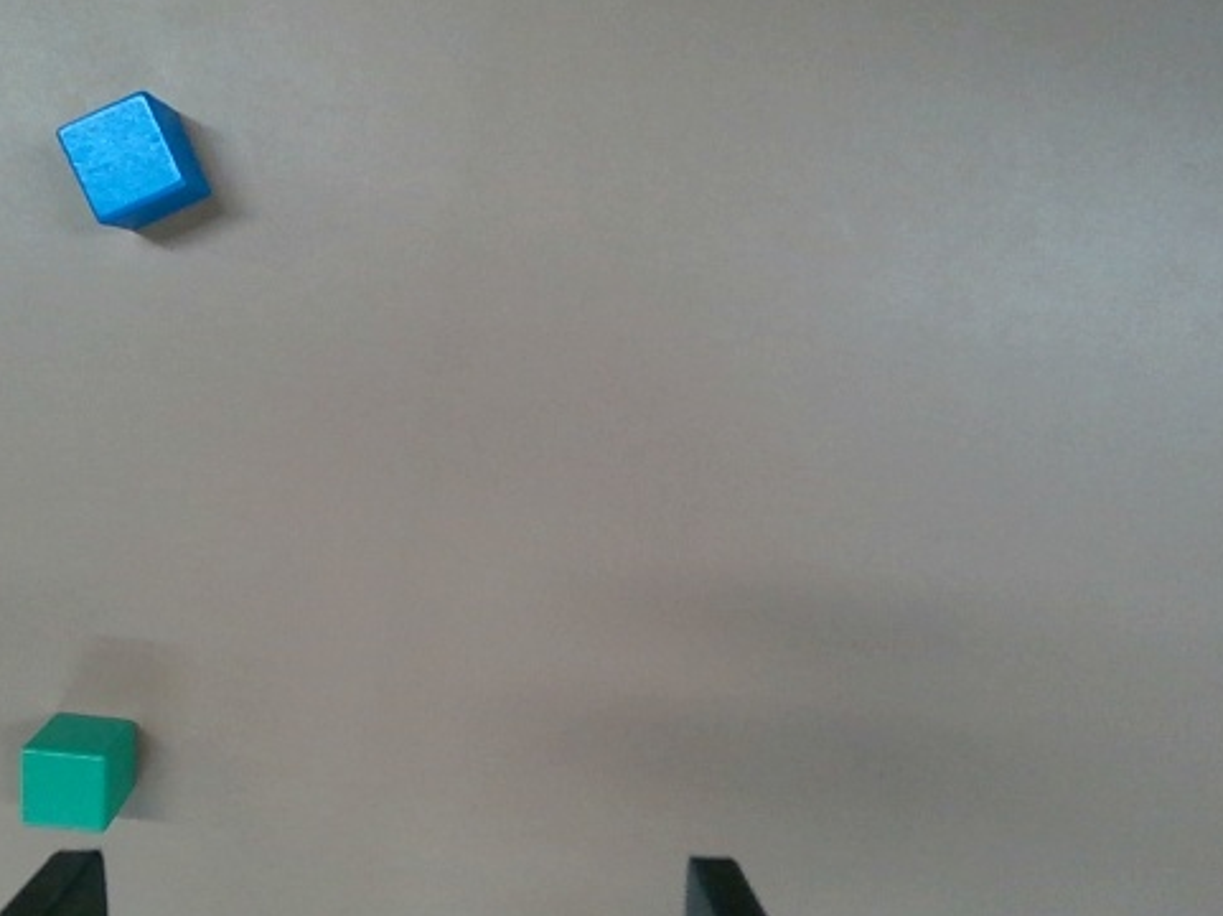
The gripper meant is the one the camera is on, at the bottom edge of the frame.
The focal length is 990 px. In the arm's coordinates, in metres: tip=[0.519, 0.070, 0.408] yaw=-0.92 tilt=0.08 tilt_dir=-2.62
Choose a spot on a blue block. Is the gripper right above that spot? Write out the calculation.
Blue block: at (136, 164)
Going straight down, the gripper lands at: (453, 487)
Offset right in the image ≈ -0.152 m
Offset up in the image ≈ 0.171 m
Image right, in the arm's axes = (cos(yaw), sin(yaw)) = (cos(-0.92), sin(-0.92)) = (0.606, -0.796)
Image up, in the arm's axes = (-sin(yaw), cos(yaw)) = (0.796, 0.606)
Move = offset right · image right + offset up · image up = -0.152 · (0.606, -0.796) + 0.171 · (0.796, 0.606) = (0.044, 0.225) m
Target = tip + move = (0.519, 0.070) + (0.044, 0.225) = (0.563, 0.295) m
Length of the move = √(0.044² + 0.225²) = 0.229 m
Lined up (within 0.02 m)? 0.229 ≥ 0.02, so no
